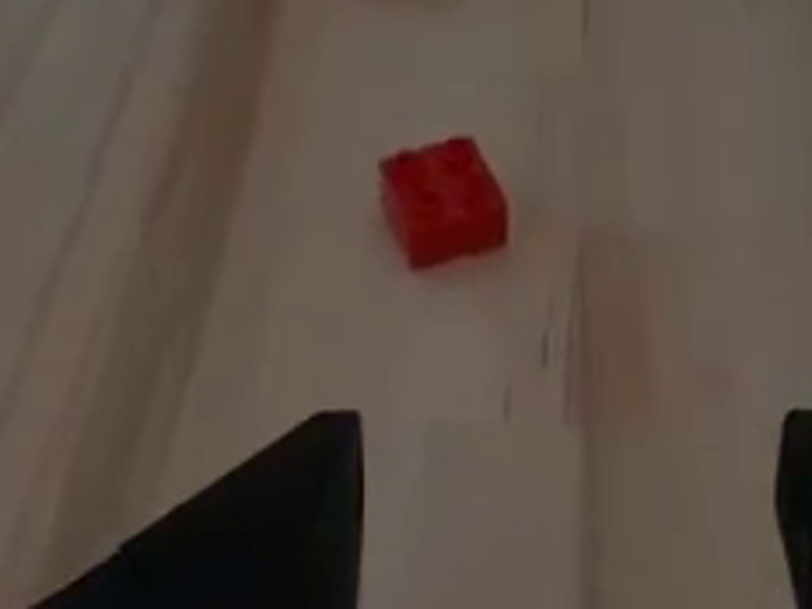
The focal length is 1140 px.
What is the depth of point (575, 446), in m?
0.32
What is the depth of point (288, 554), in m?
0.08
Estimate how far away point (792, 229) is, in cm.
36.4
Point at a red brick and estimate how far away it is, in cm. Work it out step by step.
Location: (442, 197)
Opposite edges: (388, 217), (503, 186)
Apparent size = √((503 − 388)² + (217 − 186)²) = 119 px
True size ≈ 3.6 cm
Depth = focal length × true size / apparent size = 1140 × 3.6 / 119 = 34.5 cm
